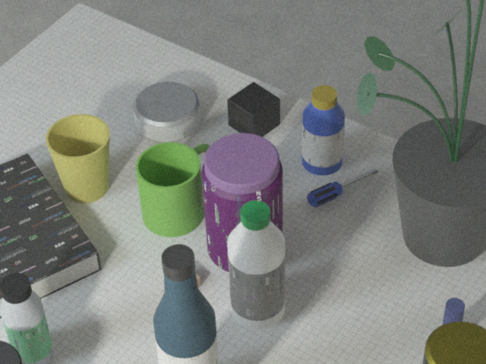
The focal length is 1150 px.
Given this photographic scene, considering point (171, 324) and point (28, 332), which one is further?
point (28, 332)

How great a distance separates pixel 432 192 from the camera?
122.2 centimetres

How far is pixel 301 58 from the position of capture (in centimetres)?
257.7

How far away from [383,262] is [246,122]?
0.856 feet

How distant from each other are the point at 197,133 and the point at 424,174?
1.143ft

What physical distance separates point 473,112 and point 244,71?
20.09 inches

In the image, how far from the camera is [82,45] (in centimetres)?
159.9

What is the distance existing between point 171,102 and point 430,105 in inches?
44.02

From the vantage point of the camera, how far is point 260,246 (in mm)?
1170

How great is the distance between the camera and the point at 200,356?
1098 mm

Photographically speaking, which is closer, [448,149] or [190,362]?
[190,362]

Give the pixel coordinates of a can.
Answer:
(166, 111)

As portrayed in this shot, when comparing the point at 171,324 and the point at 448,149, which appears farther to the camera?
the point at 448,149

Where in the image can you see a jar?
(238, 184)

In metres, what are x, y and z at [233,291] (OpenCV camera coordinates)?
(-0.010, 0.118, 1.232)

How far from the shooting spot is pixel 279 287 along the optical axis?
122.3cm

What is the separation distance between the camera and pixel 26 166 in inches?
54.88

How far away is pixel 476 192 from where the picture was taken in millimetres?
1220

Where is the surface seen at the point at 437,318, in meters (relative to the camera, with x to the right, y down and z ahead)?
(0.214, 0.150, 1.261)
